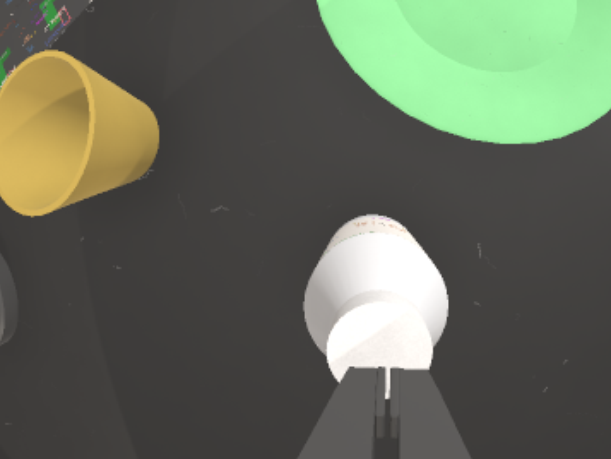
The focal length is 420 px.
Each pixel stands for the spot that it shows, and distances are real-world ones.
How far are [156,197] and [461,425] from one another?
249 millimetres

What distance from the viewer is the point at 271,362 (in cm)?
25.9

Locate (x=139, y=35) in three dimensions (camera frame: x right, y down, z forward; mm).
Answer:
(-114, -127, 246)

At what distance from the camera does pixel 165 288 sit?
0.863 ft

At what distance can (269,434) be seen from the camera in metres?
0.27

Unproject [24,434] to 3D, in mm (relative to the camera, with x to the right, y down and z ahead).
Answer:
(-278, 179, 308)

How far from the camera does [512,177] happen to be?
0.734ft

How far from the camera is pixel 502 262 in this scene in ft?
0.76

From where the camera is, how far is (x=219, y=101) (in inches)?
9.59

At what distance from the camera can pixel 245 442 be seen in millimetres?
270

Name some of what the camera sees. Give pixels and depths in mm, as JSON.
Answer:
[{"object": "bottle", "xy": [377, 312], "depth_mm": 111}, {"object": "cup", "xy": [57, 134], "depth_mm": 224}]

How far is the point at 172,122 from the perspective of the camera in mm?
249
